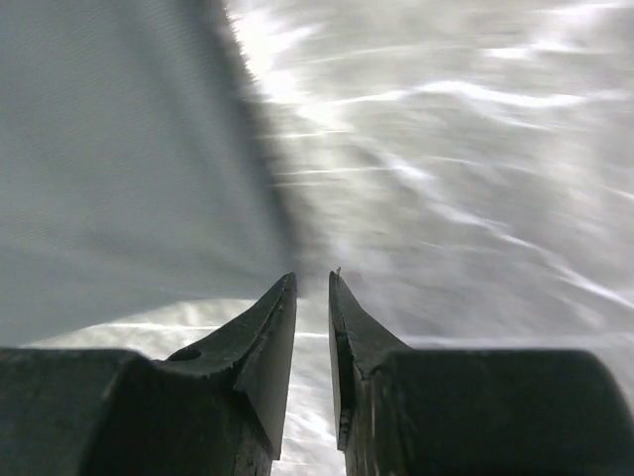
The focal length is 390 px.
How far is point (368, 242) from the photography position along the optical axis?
0.524 feet

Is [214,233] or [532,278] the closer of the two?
[532,278]

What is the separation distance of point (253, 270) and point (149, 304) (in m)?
0.067

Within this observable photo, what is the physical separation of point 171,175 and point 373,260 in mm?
93

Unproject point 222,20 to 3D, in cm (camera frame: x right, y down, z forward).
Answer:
(-3.6, -7.5, 13.5)

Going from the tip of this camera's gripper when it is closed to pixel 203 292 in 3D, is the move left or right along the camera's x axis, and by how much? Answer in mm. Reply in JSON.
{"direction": "left", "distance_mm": 53}

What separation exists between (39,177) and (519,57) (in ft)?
0.676

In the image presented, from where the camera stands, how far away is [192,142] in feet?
0.514

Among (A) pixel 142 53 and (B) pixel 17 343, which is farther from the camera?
(B) pixel 17 343

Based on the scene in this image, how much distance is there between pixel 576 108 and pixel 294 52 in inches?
3.74

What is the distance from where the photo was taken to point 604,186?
0.435ft

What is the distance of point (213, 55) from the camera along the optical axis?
5.54 inches

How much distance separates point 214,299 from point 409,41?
0.140m

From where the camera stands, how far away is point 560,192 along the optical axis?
0.136m

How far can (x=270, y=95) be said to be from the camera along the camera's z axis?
143 millimetres

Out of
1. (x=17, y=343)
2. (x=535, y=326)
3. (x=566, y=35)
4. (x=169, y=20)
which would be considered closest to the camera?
(x=566, y=35)

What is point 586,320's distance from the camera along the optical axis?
15.5 centimetres

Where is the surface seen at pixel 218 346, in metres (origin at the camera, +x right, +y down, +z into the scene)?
(-0.022, 0.023, 0.081)

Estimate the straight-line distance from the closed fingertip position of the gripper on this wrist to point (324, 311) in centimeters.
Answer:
3.4

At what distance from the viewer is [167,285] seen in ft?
0.625

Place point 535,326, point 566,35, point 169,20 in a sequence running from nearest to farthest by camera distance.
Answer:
point 566,35 → point 169,20 → point 535,326

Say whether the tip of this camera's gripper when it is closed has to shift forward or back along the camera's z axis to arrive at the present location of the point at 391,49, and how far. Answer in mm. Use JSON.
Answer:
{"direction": "back", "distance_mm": 21}

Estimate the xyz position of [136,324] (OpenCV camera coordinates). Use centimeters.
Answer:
(-10.1, 4.8, 20.8)

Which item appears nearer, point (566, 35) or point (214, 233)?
point (566, 35)

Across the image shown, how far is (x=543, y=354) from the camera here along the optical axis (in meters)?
0.034

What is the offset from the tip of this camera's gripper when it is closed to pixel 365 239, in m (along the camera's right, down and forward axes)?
(0.022, -0.017, 0.010)

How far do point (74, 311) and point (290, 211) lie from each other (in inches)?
5.73
